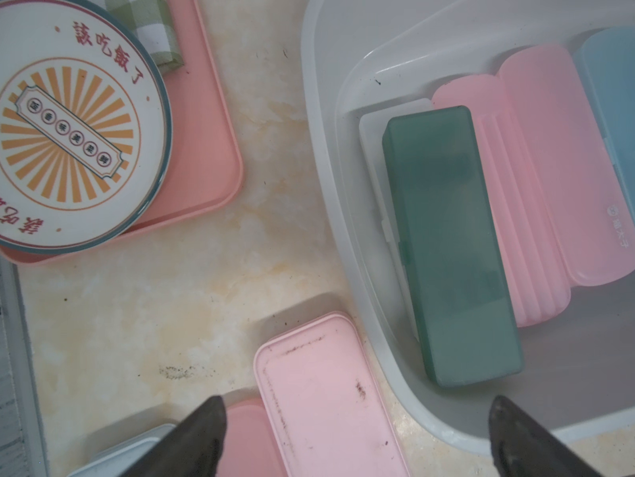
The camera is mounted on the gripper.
camera to the spot at (x=58, y=363) distance pls -> roughly 26.2 cm
What depth would a depth sensor at the camera report for the spot at (x=216, y=231)? -> roughly 26.4 cm
the depth at the spot at (x=499, y=238)? -> roughly 21.5 cm
What's the length of the vector from the spot at (x=58, y=363) to the spot at (x=216, y=231)? -> roughly 17.5 cm
Give the depth of the spot at (x=170, y=255) relative to the camera. -> roughly 26.5 cm
